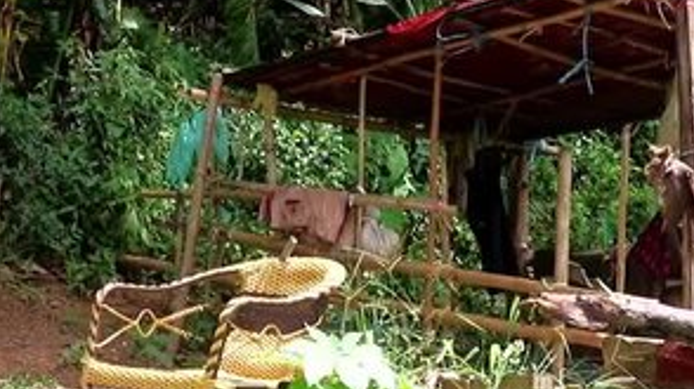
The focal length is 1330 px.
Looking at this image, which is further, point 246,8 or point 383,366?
point 246,8

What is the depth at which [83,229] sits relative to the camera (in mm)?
9089

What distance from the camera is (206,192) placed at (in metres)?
7.49

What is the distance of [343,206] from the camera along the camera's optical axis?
672 centimetres

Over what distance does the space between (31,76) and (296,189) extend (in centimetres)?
325

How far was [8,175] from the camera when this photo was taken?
8869 millimetres

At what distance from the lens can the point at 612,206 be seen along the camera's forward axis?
10.5 metres

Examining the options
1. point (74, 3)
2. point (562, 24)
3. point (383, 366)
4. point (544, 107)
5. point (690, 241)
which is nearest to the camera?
point (383, 366)

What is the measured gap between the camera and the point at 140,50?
991 cm

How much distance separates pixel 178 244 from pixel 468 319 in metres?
3.22

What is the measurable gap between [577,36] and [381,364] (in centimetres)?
387

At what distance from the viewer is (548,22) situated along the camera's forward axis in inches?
226

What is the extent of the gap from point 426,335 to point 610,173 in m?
6.44

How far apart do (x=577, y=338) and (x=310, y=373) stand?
2.76m

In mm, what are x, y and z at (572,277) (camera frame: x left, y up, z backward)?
(-1254, -461, -7317)

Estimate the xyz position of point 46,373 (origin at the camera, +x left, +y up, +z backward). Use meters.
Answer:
(1.67, -1.00, -7.61)

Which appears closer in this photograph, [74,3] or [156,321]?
[156,321]

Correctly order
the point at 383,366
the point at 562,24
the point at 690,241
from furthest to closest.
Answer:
the point at 562,24 → the point at 690,241 → the point at 383,366

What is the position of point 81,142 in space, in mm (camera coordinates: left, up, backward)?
(1743, 342, -8999)

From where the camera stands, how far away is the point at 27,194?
8856mm

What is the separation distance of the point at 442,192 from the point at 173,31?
3621 mm

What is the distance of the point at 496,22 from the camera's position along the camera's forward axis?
5.92 m

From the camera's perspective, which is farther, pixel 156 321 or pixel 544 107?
pixel 544 107
